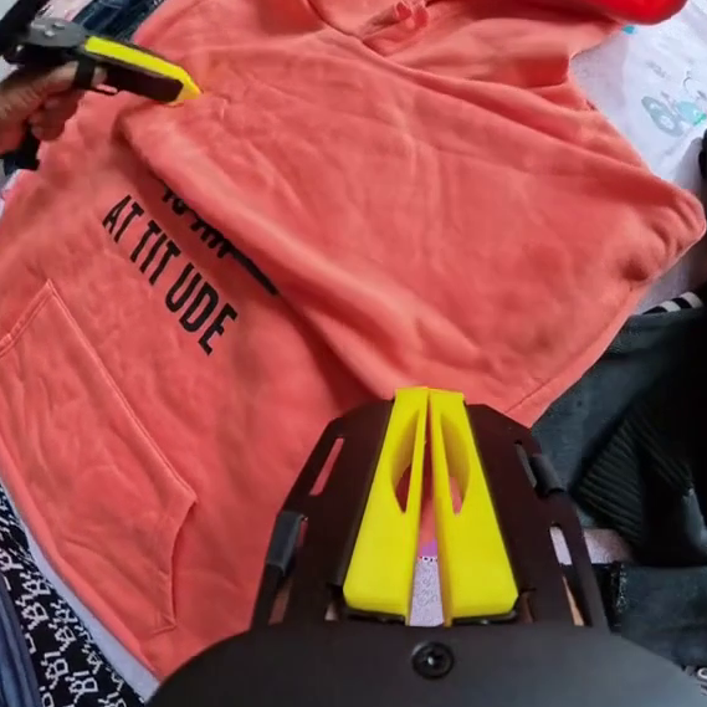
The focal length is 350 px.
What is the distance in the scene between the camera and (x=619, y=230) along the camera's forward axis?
0.178 m

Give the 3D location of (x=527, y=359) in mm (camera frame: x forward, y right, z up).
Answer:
(199, 108, -2)

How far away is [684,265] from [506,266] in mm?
182

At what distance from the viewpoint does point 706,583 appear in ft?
0.427

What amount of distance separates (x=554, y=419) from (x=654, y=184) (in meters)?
0.189

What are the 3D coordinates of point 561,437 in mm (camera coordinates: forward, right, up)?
(217, 150, -60)

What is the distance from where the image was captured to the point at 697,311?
18.4cm

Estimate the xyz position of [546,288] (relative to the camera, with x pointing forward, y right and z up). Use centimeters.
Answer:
(19.5, 11.9, 4.4)

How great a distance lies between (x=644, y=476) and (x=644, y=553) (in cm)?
6.9

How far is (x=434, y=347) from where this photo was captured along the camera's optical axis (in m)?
0.217

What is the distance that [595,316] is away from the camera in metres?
0.186

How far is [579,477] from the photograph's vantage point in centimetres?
21.0

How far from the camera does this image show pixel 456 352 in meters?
0.214

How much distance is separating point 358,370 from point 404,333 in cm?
3.7

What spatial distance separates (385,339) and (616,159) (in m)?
0.228

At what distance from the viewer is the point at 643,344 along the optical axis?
0.660ft

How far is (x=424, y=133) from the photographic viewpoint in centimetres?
21.0

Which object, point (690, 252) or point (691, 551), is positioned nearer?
point (691, 551)

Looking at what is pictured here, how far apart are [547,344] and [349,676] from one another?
0.206 m
